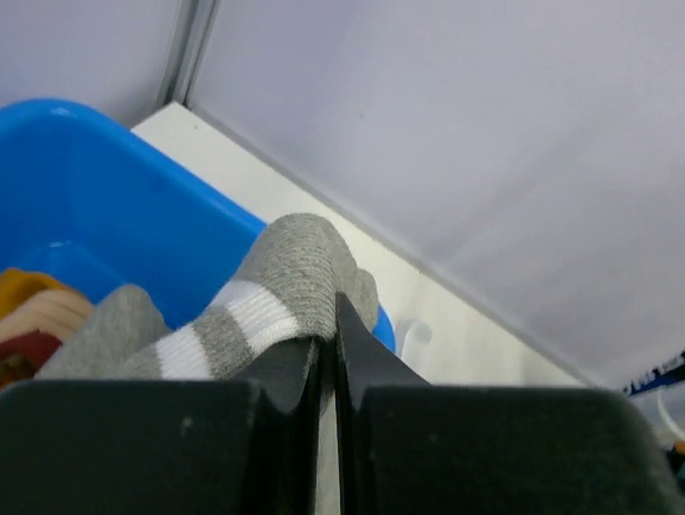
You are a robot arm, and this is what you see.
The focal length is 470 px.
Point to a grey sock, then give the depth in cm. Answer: <300, 265>, 12.4 cm
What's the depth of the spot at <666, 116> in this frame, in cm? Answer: roughly 41.9 cm
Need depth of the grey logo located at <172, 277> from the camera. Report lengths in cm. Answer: not in this picture
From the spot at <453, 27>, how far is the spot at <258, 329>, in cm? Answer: roughly 41.7 cm
